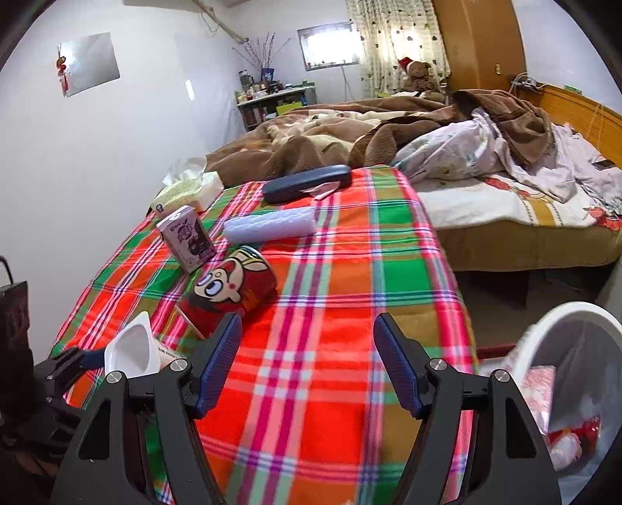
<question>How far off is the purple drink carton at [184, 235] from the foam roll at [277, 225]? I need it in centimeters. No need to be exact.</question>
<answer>approximately 11cm</answer>
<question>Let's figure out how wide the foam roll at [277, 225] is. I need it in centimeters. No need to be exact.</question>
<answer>approximately 3cm</answer>
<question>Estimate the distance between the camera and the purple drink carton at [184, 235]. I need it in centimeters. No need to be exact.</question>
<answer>approximately 26cm</answer>
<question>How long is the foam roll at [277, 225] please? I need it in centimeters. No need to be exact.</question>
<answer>approximately 11cm</answer>
